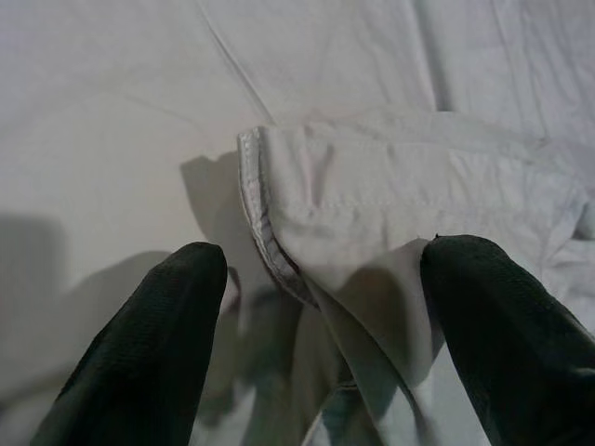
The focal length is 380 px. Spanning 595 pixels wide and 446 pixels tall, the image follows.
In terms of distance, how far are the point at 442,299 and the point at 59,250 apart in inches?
3.90

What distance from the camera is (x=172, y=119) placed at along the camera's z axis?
0.121 metres

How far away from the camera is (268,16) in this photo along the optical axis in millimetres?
139

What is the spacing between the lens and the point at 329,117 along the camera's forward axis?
5.68 inches

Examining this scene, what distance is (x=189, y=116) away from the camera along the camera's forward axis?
0.123m

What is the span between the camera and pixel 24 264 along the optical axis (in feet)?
0.311

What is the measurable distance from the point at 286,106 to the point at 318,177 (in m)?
0.039

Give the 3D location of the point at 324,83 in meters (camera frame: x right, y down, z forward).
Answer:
(0.009, -0.055, 0.148)

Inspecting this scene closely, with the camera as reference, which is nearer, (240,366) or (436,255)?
(436,255)

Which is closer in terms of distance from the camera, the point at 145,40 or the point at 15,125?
the point at 15,125

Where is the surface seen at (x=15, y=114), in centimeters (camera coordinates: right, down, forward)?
(-7.5, -2.8, 9.7)

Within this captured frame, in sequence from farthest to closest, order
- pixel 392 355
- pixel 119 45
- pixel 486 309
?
1. pixel 119 45
2. pixel 392 355
3. pixel 486 309

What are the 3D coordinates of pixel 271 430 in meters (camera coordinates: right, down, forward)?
(-0.009, 0.065, 0.116)

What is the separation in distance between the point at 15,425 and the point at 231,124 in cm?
10.0

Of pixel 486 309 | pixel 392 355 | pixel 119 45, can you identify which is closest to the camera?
pixel 486 309

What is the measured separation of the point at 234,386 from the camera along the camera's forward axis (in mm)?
116

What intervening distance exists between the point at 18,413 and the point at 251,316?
0.061 metres

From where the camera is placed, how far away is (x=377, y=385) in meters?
0.092

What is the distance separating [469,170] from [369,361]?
0.328ft

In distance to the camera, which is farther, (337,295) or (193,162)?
(193,162)

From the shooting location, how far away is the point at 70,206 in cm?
10.3

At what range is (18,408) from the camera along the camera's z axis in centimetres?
9.0

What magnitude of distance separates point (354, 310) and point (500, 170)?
12.4 centimetres
